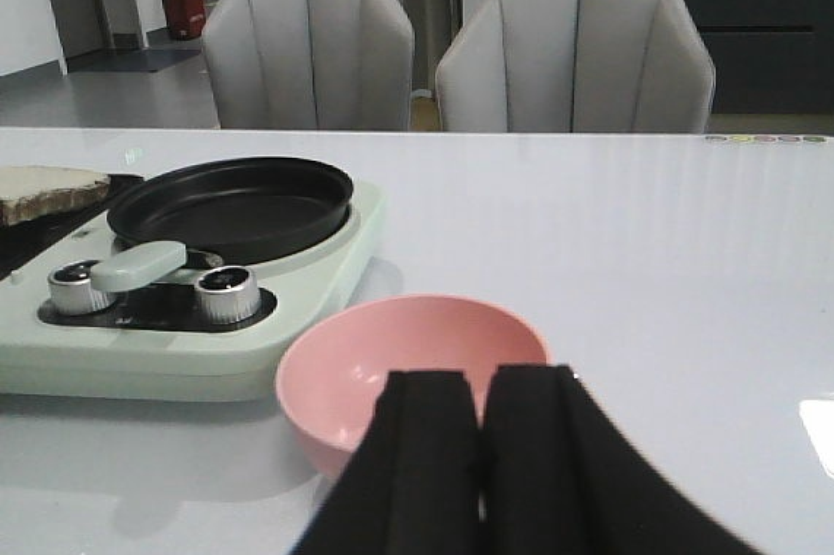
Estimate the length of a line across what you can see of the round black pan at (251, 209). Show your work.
Real span ≈ 16.4 cm
Opposite edges: (110, 211), (348, 211)
Span in the image = 348 - 110 = 238 px
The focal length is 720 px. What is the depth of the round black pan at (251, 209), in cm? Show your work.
Distance = focal length × real span / span in the image = 720 × 16.4 / 238 = 49.6 cm
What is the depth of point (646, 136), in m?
0.88
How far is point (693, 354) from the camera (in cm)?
45.4
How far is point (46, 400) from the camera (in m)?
0.42
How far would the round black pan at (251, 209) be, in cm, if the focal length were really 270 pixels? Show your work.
Distance = focal length × real span / span in the image = 270 × 16.4 / 238 = 18.6 cm
